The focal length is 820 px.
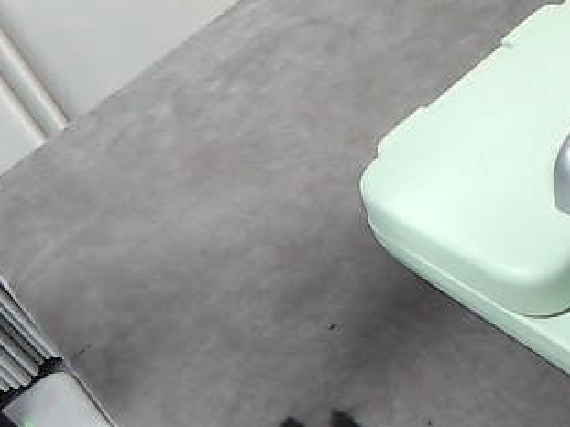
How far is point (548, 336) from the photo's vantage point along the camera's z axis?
42.8 centimetres

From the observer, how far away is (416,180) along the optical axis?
0.501m

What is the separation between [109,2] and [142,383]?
1093mm

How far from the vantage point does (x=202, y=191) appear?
735 mm

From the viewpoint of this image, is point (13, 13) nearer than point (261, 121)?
No

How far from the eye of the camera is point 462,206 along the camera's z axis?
1.543 feet

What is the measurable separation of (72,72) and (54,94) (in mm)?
55

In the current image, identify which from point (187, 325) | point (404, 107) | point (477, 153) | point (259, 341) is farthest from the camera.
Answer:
point (404, 107)

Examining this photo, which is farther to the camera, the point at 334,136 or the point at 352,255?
the point at 334,136

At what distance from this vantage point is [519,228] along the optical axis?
0.441 m

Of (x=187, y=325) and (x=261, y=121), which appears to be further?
(x=261, y=121)

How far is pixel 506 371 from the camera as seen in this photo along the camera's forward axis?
0.485 metres

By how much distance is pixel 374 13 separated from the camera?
32.78 inches

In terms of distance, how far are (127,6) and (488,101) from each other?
1158 mm

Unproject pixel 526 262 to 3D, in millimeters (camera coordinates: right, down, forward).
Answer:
(126, 26, 425)

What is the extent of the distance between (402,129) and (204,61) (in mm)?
403

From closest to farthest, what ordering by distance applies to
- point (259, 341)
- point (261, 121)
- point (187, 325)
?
point (259, 341) < point (187, 325) < point (261, 121)

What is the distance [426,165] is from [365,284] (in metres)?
0.111

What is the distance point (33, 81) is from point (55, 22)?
4.39 inches

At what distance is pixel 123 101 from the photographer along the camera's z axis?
0.905 metres

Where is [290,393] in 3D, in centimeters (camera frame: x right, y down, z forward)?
(0.4, 11.8, 53.7)

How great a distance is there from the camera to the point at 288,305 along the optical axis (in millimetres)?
594

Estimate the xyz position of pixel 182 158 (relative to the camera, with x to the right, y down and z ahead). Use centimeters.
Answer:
(-9.7, -5.2, 78.5)
